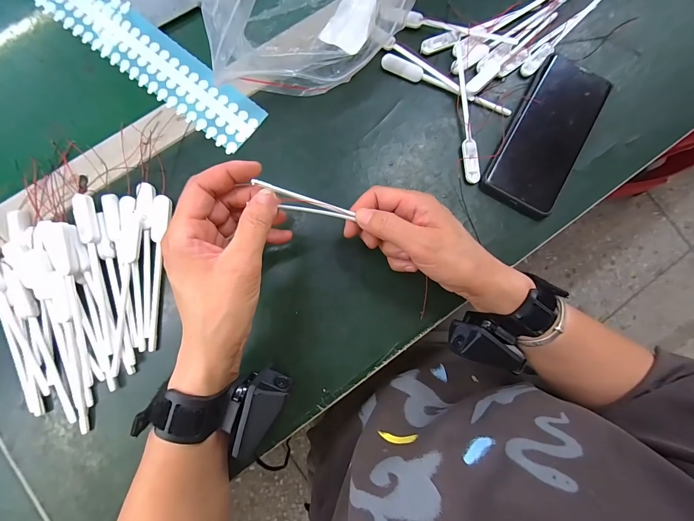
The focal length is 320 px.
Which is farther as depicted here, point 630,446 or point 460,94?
point 460,94

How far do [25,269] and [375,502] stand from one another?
0.346 meters

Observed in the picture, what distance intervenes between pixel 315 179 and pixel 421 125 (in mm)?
126

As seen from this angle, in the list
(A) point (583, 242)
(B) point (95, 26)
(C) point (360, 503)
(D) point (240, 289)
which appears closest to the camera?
(D) point (240, 289)

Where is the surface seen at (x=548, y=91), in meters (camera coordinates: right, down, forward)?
(0.210, -0.175, 0.332)

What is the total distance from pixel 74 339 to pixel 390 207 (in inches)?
11.84

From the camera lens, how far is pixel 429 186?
32.9 cm

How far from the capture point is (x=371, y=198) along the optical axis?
268 millimetres

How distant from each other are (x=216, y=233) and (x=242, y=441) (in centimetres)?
15.7

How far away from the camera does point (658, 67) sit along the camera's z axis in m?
0.342

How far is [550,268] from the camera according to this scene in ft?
3.466

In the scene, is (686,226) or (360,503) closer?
(360,503)

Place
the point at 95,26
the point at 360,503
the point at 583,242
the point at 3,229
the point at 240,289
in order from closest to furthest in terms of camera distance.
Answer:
the point at 240,289, the point at 360,503, the point at 3,229, the point at 95,26, the point at 583,242

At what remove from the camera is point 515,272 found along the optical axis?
10.30 inches

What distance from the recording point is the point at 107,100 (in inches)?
12.80

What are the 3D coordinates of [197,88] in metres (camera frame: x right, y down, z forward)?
(-0.154, -0.177, 0.328)

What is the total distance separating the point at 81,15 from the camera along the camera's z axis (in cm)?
33.6

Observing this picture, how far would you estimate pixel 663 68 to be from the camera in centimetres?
34.2

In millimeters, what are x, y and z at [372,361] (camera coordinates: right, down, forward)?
(25, 97, 306)

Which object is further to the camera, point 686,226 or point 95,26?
point 686,226

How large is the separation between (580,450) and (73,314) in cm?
41.6

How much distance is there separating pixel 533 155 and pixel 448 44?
0.148 m

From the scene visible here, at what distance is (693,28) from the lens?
0.354 m
